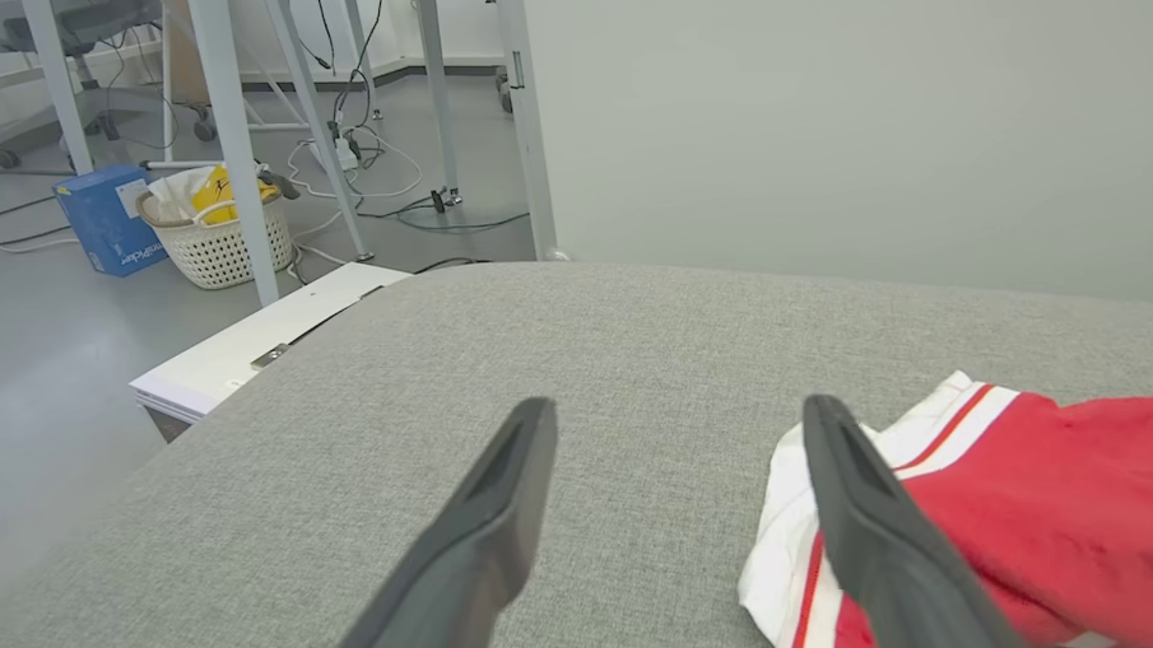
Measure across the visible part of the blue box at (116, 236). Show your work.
Physical size ~ 22.3 cm
Opposite edges: (96, 171), (129, 274)
Size in pixels = sqrt((129 - 96)**2 + (274 - 171)**2) = 108 px
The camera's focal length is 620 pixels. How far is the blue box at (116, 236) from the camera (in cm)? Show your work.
Depth = focal length * physical size / size in pixels = 620 * 22.3 / 108 = 128.0 cm
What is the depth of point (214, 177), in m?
1.324
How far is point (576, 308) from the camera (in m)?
0.381
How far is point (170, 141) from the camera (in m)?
1.943
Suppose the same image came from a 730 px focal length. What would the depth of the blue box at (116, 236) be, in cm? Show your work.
Depth = focal length * physical size / size in pixels = 730 * 22.3 / 108 = 150.7 cm
